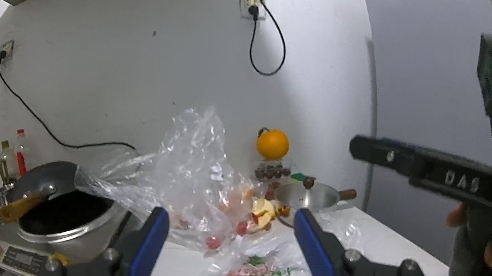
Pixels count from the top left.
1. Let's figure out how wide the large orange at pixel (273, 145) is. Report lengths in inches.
I'd estimate 3.8 inches.
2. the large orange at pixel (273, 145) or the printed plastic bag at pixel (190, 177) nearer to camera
The printed plastic bag.
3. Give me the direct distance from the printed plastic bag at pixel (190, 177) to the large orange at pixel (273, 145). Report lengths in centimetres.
Straight line: 29.1 centimetres.
